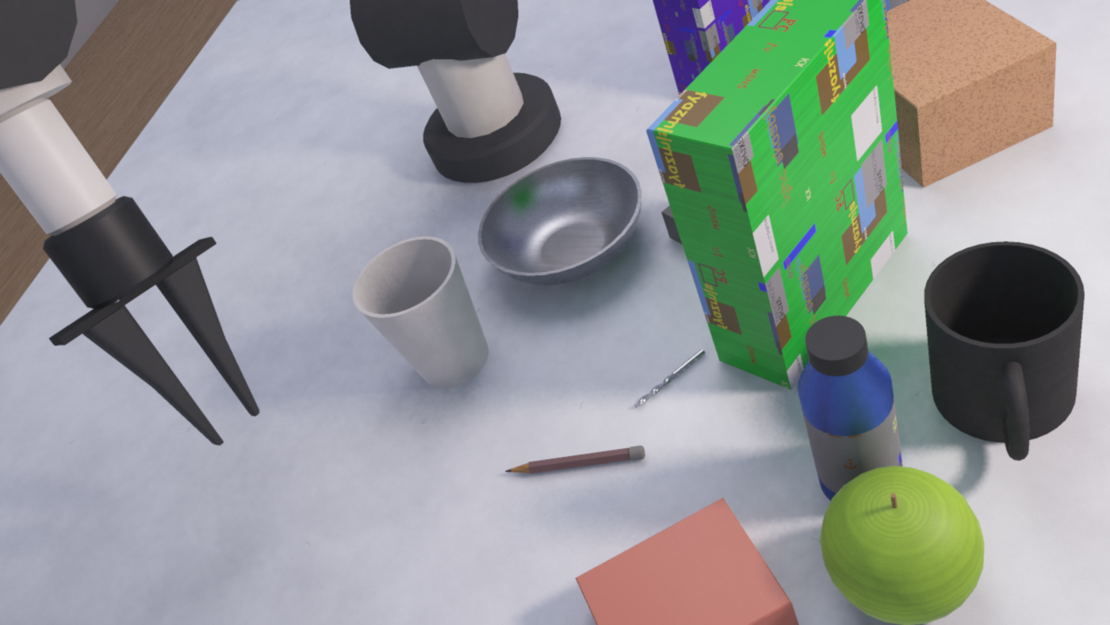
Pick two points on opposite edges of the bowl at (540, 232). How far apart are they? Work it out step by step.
Physical size ≈ 13.8 cm
Endpoints: (487, 259), (639, 183)
Size in pixels = √((639 − 487)² + (259 − 183)²) = 170 px
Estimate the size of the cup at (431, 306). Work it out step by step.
Physical size ≈ 11.4 cm
Endpoints: (381, 252), (484, 363)
Size in pixels = √((484 − 381)² + (363 − 252)²) = 151 px
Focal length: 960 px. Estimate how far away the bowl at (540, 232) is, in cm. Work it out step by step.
Distance from the camera = focal length × physical size / size in pixels = 960 × 13.8 / 170 = 77.9 cm
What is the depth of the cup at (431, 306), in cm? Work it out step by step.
Distance from the camera = focal length × physical size / size in pixels = 960 × 11.4 / 151 = 72.5 cm
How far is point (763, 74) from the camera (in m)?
0.531
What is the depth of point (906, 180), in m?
0.731
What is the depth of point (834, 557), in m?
0.488
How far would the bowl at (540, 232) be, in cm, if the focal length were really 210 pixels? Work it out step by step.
Distance from the camera = focal length × physical size / size in pixels = 210 × 13.8 / 170 = 17.0 cm
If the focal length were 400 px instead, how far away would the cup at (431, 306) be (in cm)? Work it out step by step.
Distance from the camera = focal length × physical size / size in pixels = 400 × 11.4 / 151 = 30.2 cm
